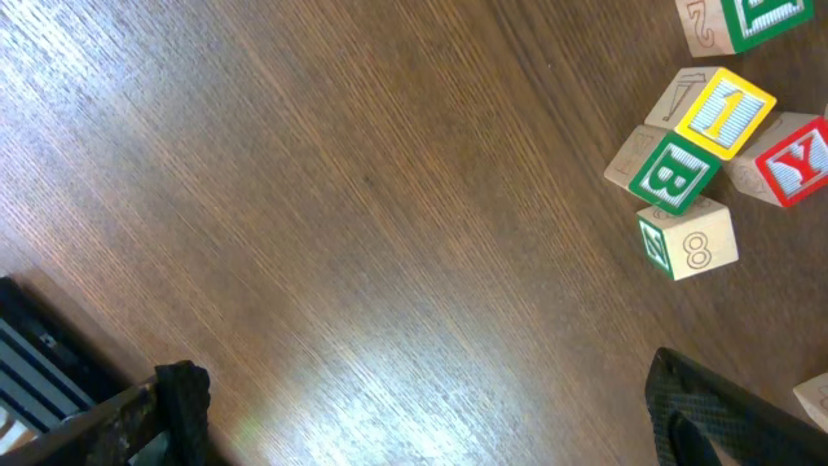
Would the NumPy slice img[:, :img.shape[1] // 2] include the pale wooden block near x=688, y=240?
no
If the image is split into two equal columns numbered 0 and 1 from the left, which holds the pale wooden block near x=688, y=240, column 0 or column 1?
column 1
